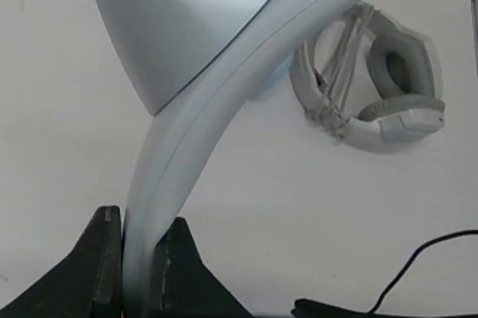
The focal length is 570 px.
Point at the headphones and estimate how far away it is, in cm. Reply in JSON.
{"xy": [403, 64], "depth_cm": 75.3}
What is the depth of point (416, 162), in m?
0.82
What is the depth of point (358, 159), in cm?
77.2
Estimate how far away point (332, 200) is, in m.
0.74
